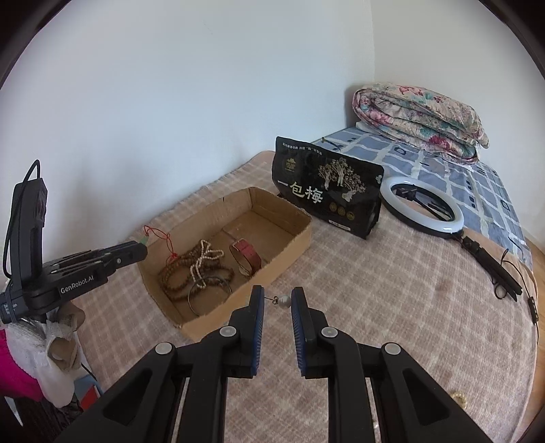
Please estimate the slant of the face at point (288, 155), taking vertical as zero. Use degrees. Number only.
14
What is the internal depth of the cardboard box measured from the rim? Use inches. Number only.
2.3
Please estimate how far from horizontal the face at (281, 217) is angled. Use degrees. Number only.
81
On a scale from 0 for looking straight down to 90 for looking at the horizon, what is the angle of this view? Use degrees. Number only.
50
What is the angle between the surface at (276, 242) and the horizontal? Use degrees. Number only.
1
